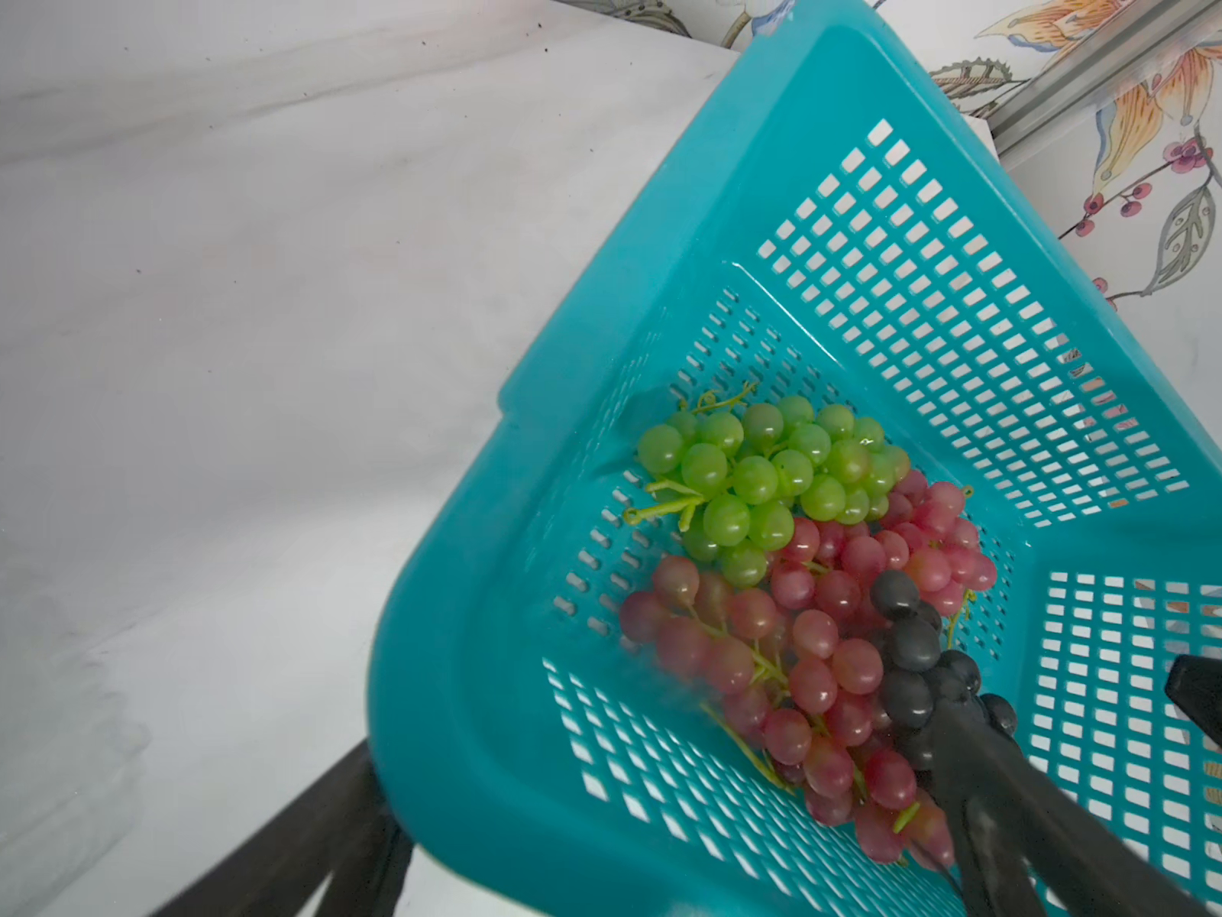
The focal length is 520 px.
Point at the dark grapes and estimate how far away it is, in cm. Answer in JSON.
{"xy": [910, 659], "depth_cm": 19.4}
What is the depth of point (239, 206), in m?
0.171
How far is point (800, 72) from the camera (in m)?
0.158
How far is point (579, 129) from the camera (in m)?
0.243
